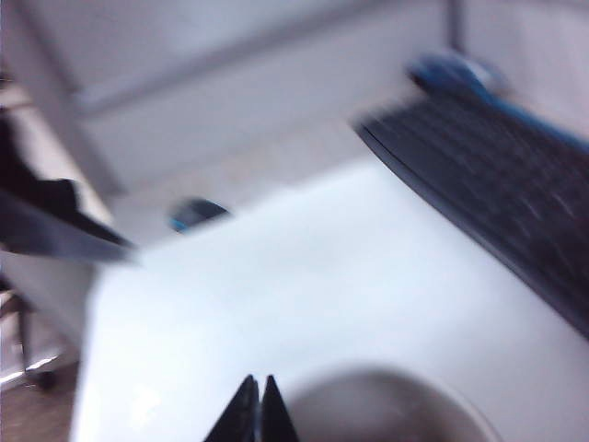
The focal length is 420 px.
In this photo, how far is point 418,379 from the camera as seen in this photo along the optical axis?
0.264 metres

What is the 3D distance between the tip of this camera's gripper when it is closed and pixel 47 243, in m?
0.108

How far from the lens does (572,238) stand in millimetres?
285

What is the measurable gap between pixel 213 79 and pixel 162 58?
7.2 cm

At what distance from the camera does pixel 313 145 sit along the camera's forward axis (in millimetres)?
633

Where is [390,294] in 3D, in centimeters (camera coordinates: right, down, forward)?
(7.0, 5.7, 32.1)

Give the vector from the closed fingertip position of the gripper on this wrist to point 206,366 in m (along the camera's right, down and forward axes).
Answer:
(-0.061, 0.073, 0.220)

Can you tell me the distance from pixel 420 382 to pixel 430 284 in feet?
0.261

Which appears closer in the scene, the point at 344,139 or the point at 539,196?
the point at 539,196

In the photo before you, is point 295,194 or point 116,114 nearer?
point 295,194

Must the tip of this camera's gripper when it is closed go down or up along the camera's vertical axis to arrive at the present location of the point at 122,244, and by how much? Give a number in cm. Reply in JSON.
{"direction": "up", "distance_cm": 2.8}

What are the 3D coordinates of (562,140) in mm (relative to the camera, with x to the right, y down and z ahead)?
(233, -70, 372)

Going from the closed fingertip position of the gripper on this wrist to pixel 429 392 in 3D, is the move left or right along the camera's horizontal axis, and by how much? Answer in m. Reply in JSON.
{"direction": "right", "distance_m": 0.088}

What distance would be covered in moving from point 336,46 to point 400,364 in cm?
50.2

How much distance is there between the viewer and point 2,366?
1.425 m

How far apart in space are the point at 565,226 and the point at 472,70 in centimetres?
41.4

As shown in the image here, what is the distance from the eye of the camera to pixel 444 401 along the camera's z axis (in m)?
0.250

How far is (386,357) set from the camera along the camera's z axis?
28.1 cm

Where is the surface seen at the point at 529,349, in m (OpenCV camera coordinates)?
(0.142, 0.080, 0.260)

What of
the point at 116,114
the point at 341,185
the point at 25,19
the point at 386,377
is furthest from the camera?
the point at 116,114

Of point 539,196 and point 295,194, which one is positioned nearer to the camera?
point 539,196

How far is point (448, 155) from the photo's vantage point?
401 mm

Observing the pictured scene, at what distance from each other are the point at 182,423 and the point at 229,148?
0.463 m

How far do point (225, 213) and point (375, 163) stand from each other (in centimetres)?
19.6

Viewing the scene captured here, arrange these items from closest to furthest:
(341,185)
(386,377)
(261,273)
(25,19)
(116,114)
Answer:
(386,377), (261,273), (341,185), (25,19), (116,114)

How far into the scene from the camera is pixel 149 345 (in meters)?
0.347

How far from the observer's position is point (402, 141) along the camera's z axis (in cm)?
44.3
